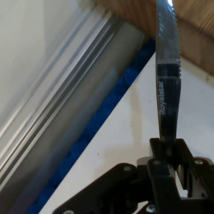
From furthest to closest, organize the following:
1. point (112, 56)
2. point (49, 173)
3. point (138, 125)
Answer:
point (49, 173)
point (112, 56)
point (138, 125)

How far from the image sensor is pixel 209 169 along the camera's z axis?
0.129 metres

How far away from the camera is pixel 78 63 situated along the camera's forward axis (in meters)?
0.567

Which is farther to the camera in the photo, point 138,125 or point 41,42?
point 41,42

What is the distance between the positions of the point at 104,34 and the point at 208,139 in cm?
30.6

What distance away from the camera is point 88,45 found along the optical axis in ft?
1.862

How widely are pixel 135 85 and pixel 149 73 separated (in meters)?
0.033

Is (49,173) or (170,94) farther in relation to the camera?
(49,173)

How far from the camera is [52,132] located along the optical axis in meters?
0.804

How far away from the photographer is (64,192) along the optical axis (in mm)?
487

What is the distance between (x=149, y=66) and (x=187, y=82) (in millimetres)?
75

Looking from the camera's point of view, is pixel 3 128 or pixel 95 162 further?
pixel 3 128

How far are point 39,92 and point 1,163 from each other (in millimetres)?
162

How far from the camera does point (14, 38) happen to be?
53.8cm

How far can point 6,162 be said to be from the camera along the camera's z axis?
56.0cm

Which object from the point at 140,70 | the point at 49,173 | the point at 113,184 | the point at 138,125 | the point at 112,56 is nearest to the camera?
the point at 113,184

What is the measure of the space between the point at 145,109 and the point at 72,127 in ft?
1.441

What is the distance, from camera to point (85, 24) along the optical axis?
0.578m

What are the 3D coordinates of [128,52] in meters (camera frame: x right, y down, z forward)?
(0.063, -0.162, 0.797)

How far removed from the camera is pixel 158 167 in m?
0.131

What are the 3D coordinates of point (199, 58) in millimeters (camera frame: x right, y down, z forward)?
(144, -75, 415)

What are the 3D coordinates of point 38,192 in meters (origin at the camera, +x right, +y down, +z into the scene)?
(-0.215, 0.272, 0.875)

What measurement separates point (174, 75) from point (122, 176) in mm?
61
